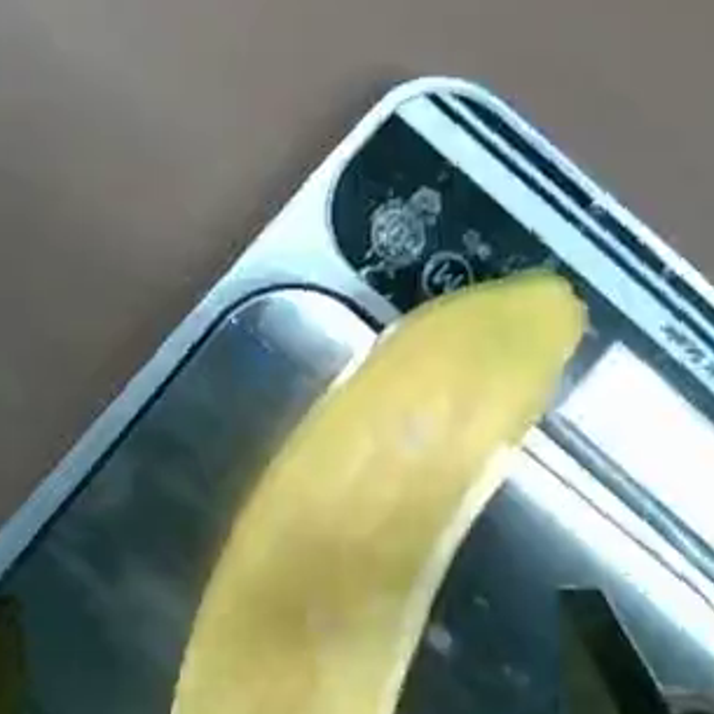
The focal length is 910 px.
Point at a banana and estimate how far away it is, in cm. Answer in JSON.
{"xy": [347, 534], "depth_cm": 15.8}
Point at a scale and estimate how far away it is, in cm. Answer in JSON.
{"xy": [696, 481], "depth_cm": 20.0}
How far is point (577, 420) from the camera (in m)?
0.198
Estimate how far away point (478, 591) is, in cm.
19.4
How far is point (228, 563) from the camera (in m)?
0.159
